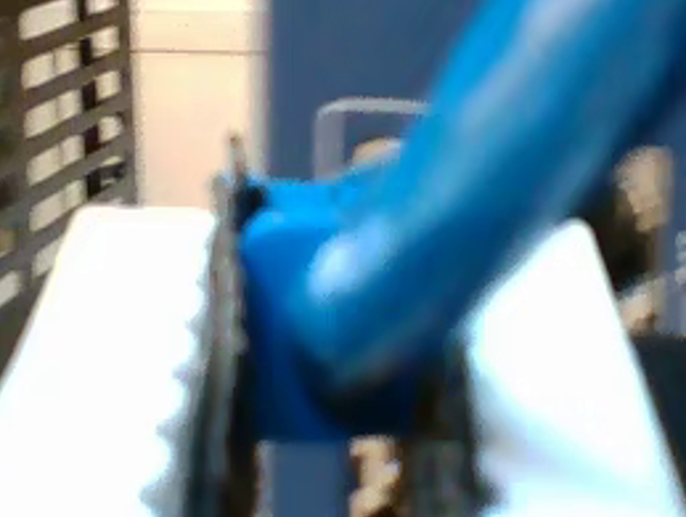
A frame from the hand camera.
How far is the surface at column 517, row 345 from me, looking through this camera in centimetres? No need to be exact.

Roughly 9 centimetres

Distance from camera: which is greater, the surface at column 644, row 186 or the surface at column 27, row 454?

The surface at column 644, row 186

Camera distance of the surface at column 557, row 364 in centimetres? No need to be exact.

Roughly 9 centimetres

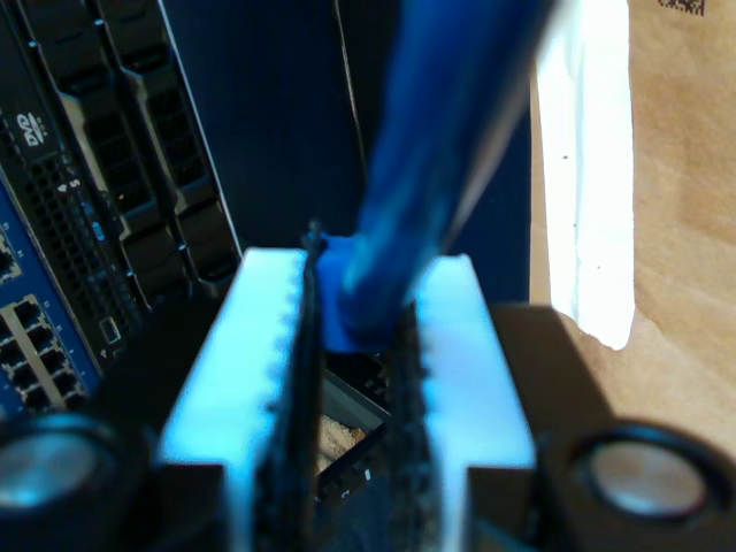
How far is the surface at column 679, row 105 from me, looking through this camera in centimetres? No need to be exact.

Roughly 23 centimetres

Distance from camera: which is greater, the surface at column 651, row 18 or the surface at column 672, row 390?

The surface at column 672, row 390

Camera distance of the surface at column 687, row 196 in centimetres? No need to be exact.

Roughly 25 centimetres

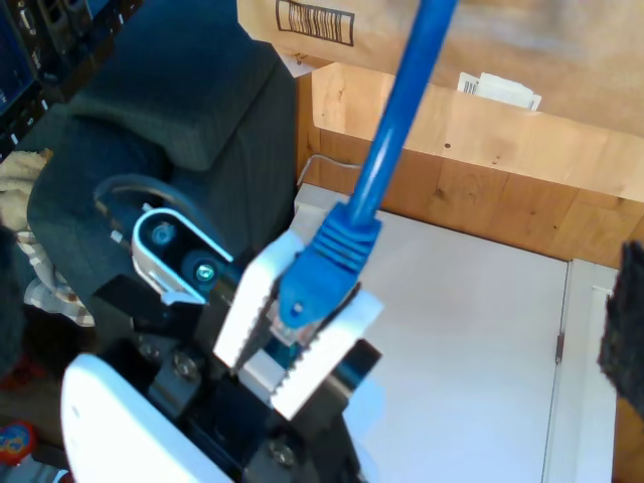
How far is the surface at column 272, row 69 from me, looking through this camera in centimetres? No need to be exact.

Roughly 147 centimetres

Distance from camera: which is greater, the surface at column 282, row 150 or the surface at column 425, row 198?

The surface at column 425, row 198

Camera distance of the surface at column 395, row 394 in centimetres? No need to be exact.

Roughly 179 centimetres

